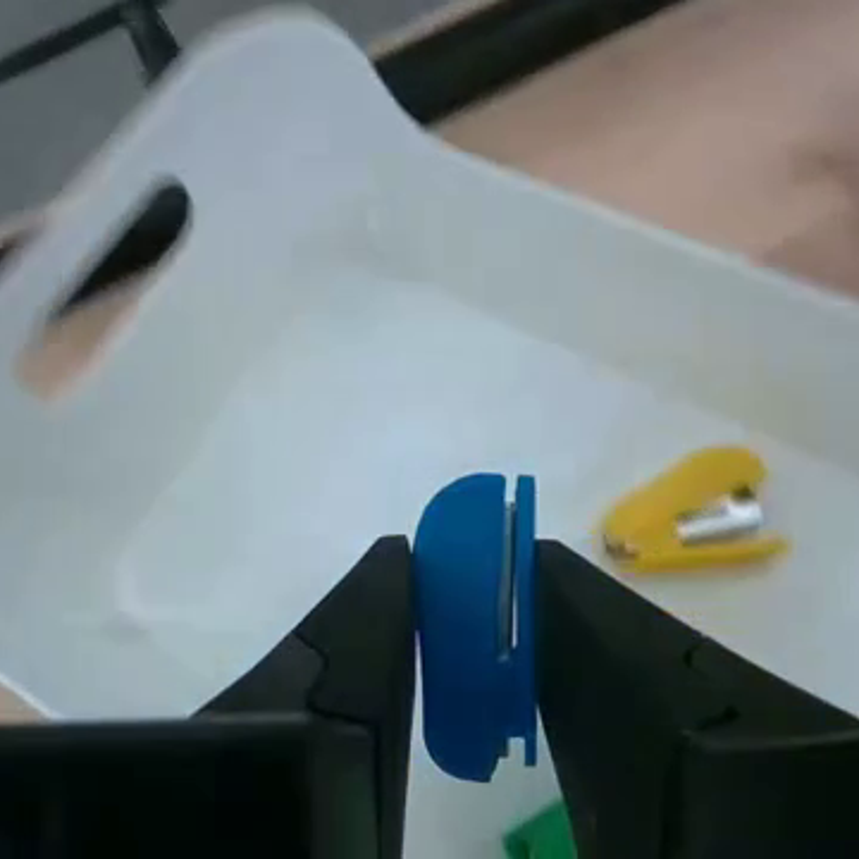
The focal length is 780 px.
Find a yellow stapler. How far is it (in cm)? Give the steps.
Location: (683, 523)
Opposite edges: (602, 536), (757, 498)
Size in the image = √((757 - 602)² + (536 - 498)²) = 160 px
True size ≈ 3.6 cm
Depth = focal length · true size / size in the image = 780 · 3.6 / 160 = 17.6 cm
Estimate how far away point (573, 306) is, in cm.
19.4
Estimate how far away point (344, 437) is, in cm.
20.9
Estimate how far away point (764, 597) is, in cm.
18.0
